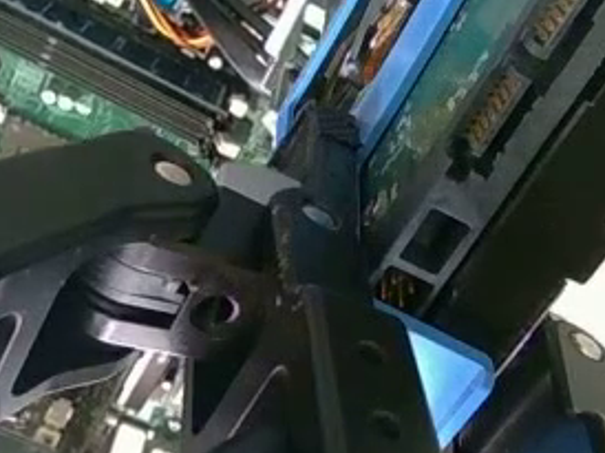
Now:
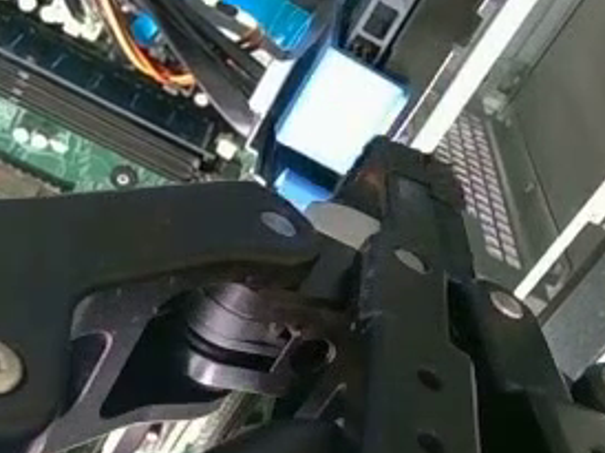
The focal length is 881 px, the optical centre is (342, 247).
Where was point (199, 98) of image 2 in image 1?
[214, 60]
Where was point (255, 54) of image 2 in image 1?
[265, 15]
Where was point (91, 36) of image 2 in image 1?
[116, 3]
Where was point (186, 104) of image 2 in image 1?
[201, 67]
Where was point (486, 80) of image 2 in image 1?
hidden
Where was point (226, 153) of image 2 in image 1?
[238, 112]
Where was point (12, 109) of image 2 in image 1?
[40, 73]
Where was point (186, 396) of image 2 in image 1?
on the gripper
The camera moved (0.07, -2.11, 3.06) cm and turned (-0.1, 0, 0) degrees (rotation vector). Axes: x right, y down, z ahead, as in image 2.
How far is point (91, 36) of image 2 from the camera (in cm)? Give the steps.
Same point in image 1: (116, 3)
Lens distortion: small
Corrected for the turn = (116, 3) rotated by (0.1, 0, 0) degrees = (116, 1)
Shift in y = 1 - 36 = -35 px
Pixels from centre = 1 - 247 = -246 px
Depth = (focal length * move down - pixels from centre * move ahead) / shift = (881 * (-2.11) - (-246) * 3.06) / (-35) = (-1858.91 - (-752.76)) / (-35) = -1106.15 / (-35) = 31.6 cm
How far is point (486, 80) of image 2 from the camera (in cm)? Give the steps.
Same point in image 1: hidden, so can't triangulate
Depth ≈ 36.1 cm
